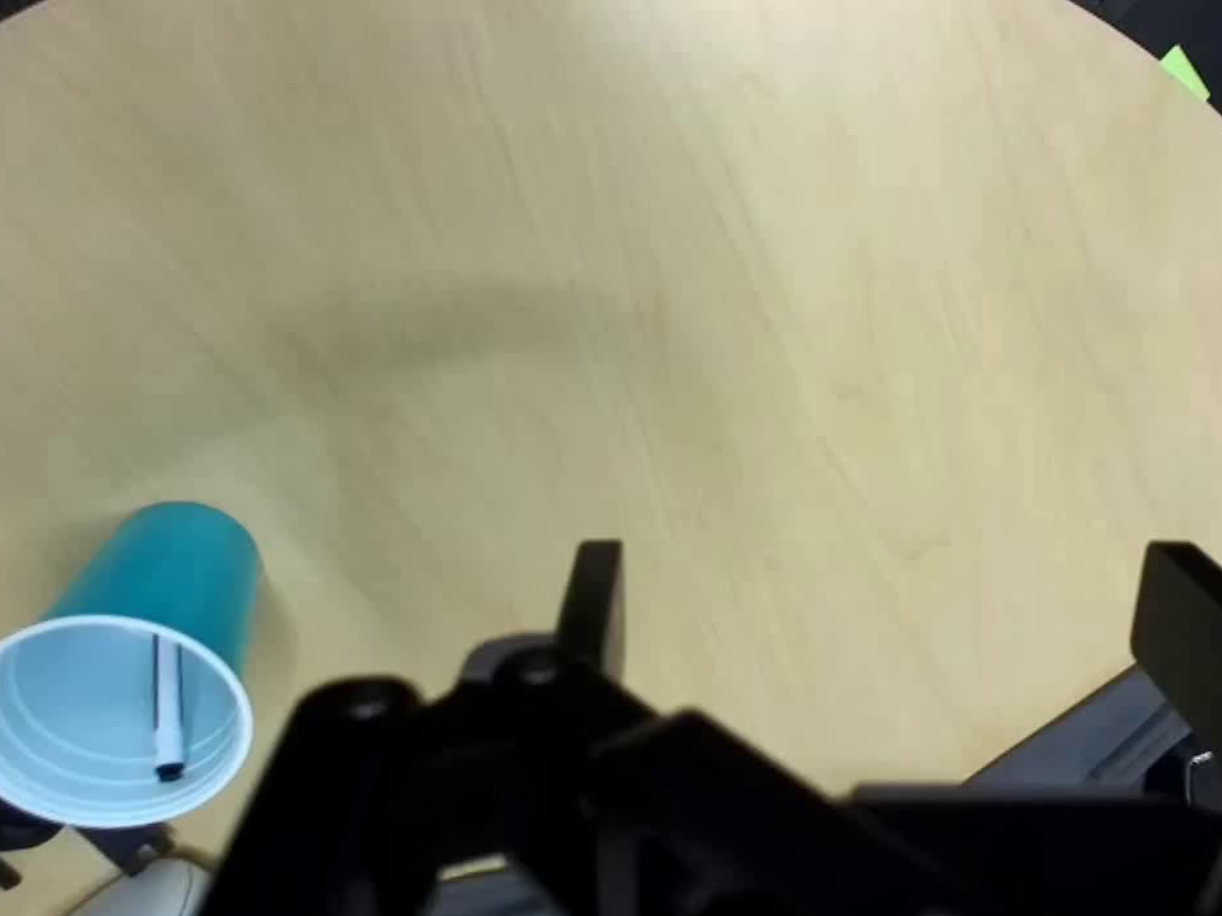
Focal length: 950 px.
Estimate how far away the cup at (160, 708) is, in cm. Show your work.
Physical span ≈ 9.3 cm
Edges: (59, 599), (228, 780)
Span in the image = √((228 - 59)² + (780 - 599)²) = 248 px
Depth = focal length × physical span / span in the image = 950 × 9.3 / 248 = 35.6 cm
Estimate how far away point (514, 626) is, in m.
0.513
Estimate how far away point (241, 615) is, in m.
0.405
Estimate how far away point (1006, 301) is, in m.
0.496
